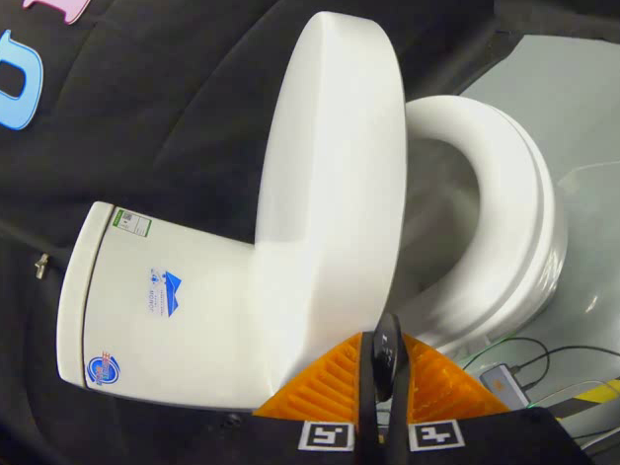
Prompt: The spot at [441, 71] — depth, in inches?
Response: roughly 29.4 in

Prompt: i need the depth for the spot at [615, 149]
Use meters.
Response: roughly 0.383 m

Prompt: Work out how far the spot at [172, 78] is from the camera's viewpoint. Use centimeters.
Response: roughly 63.6 cm

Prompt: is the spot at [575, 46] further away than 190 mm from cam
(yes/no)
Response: yes

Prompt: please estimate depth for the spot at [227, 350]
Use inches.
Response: roughly 16.8 in

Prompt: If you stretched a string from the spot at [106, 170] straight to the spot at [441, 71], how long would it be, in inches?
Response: roughly 40.1 in

